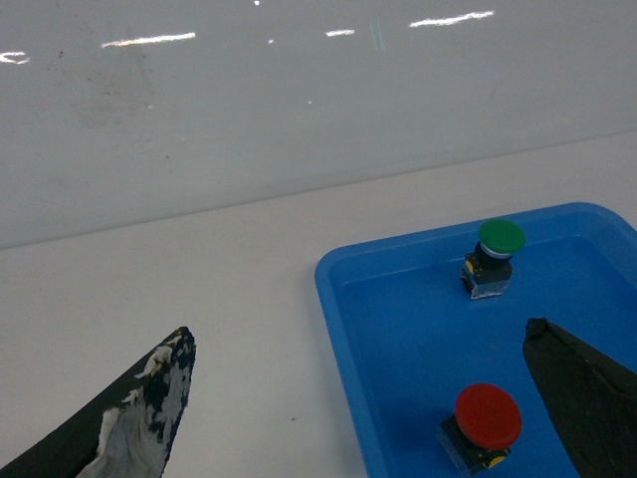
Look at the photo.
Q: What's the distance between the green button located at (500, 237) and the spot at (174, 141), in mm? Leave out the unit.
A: 363
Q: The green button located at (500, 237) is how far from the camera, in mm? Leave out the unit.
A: 336
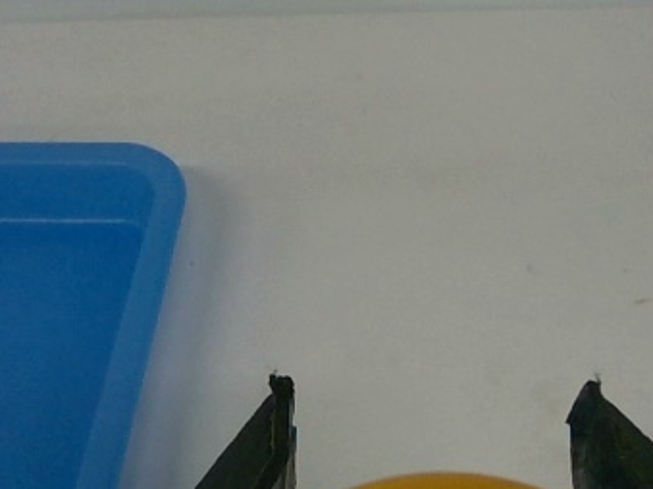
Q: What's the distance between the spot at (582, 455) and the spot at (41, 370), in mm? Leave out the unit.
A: 262
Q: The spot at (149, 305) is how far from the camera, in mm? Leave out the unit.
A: 293
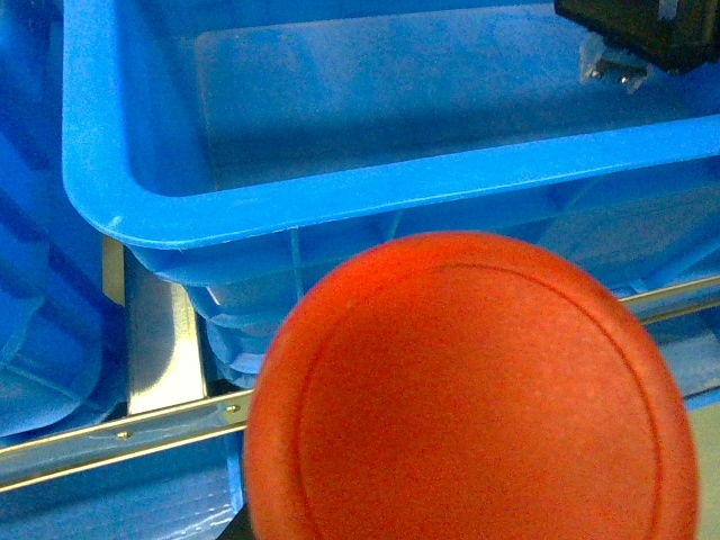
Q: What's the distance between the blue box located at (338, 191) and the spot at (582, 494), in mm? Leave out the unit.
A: 83
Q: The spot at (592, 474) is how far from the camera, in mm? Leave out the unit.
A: 68
